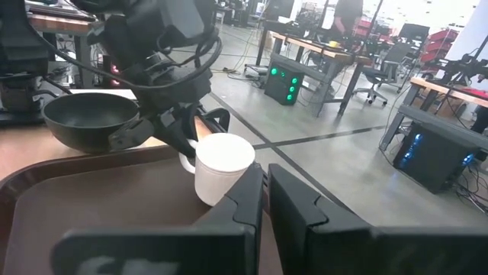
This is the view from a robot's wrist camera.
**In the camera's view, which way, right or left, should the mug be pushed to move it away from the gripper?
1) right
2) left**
2)

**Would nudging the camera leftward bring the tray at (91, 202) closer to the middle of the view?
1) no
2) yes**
2)

